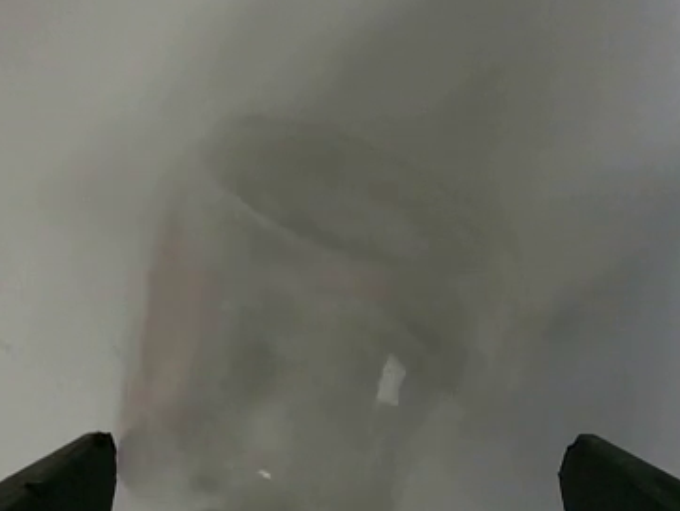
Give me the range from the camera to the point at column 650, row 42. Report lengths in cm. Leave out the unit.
14.4
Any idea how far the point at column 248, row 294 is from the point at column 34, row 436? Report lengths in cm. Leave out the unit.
10.1
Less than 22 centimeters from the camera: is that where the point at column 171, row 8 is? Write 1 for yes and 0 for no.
1
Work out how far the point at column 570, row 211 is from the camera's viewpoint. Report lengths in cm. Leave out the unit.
16.0
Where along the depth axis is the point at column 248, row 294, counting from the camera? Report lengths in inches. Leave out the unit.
7.5
